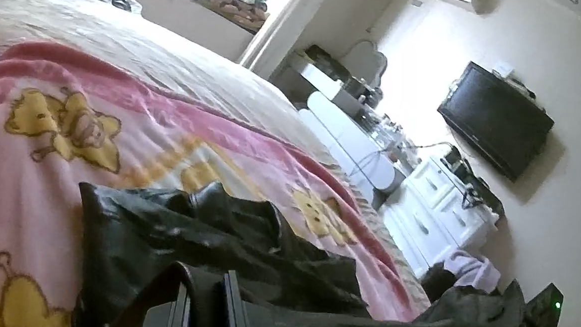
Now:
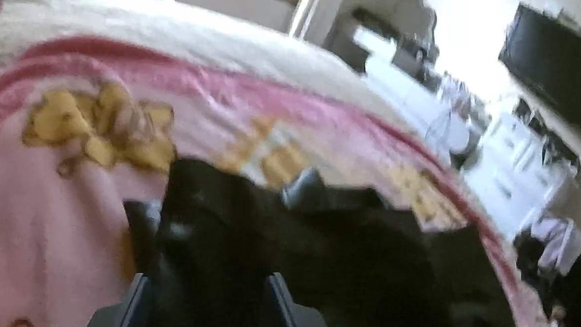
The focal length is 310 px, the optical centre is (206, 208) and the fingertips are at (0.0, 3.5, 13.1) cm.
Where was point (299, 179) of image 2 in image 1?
[206, 188]
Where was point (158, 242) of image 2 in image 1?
[102, 215]
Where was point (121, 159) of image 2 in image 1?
[77, 155]
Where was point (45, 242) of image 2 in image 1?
[22, 204]
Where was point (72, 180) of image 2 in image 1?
[42, 164]
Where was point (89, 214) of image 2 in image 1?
[53, 190]
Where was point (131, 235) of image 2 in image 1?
[83, 208]
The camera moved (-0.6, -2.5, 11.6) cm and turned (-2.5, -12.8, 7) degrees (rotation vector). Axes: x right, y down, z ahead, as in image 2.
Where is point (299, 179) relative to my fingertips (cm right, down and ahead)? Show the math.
Match in image 1: (206, 188)
Lens distortion: too large to triangulate
Estimated depth ≈ 33.2 cm
Right of the camera ≈ 10.3 cm
Down from the camera ≈ -3.2 cm
Offset = (right, down, depth) − fingertips = (10.3, -3.2, 33.2) − (0.0, 3.5, 13.1) = (10.3, -6.7, 20.1) cm
Would the fingertips close on that exact spot? no
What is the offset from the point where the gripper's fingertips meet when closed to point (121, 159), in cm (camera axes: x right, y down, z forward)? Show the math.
Match in image 1: (77, 155)
Lens distortion: too large to triangulate
Estimated depth ≈ 32.0 cm
Right of the camera ≈ -9.1 cm
Down from the camera ≈ -5.2 cm
Offset = (right, down, depth) − fingertips = (-9.1, -5.2, 32.0) − (0.0, 3.5, 13.1) = (-9.1, -8.7, 18.9) cm
Would the fingertips close on that exact spot? no
